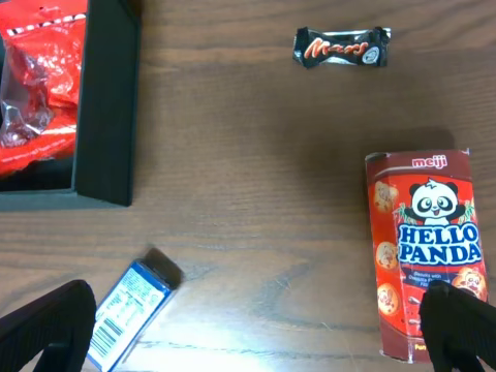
Determine whether a 3 inches forward translation of the gripper leaves the fingertips short of the point level with the red bag at x=35, y=32. Yes or no? -> Yes
The Hello Panda box at x=423, y=218 must be brought in line with the gripper. Does it move left or right in the image? -> left
Quick one: left or right to line the gripper up with the red bag at x=35, y=32? -> left
